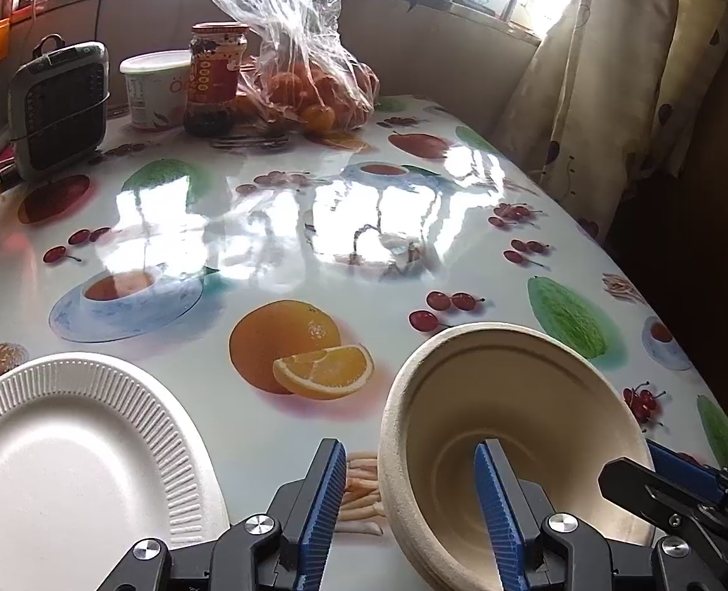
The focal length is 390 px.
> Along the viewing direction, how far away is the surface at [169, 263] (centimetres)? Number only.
24.3
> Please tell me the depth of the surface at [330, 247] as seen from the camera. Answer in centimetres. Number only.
28.7
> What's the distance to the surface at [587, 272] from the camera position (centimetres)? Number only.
34.5
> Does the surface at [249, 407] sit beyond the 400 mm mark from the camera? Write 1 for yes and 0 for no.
0
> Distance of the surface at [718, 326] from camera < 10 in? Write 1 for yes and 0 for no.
0
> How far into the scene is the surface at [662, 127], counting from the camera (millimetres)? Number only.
685
